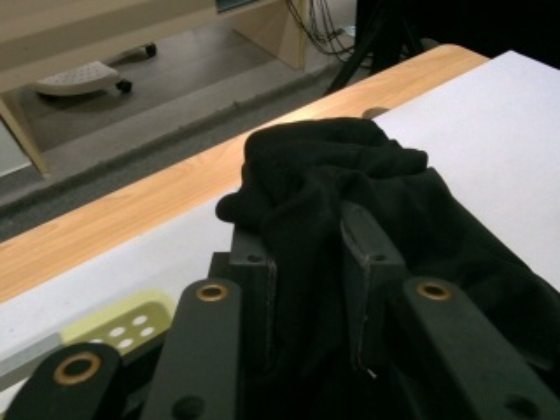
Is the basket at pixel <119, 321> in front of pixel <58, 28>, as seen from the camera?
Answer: yes
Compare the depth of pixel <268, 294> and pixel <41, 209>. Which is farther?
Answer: pixel <41, 209>
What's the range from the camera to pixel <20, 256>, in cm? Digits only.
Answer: 37.5
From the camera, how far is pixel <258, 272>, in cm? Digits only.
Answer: 8.2
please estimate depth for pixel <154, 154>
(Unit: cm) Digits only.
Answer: 133.6
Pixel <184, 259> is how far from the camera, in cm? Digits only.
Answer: 35.2
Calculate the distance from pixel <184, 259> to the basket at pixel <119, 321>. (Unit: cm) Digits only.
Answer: 7.7
